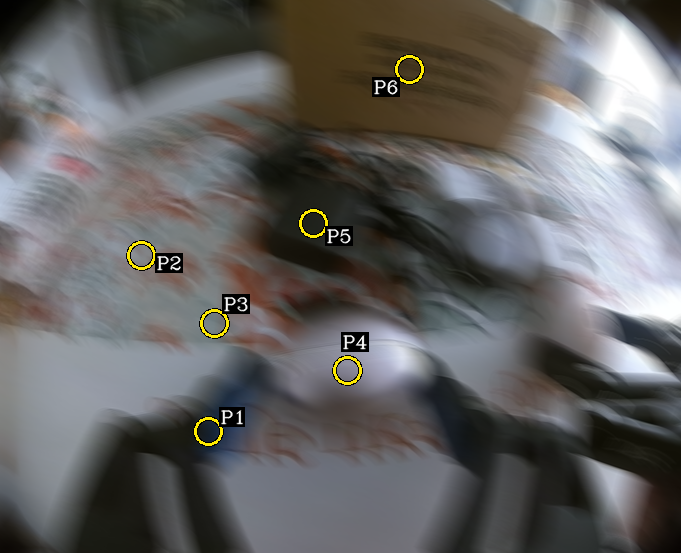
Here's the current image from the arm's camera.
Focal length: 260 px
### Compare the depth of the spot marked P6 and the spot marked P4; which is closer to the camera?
spot marked P4

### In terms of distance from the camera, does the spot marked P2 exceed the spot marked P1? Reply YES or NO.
YES

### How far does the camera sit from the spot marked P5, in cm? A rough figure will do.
13

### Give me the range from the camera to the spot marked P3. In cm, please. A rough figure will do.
13

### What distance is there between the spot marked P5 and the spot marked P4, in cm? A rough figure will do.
7

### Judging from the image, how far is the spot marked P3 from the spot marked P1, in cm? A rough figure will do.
8

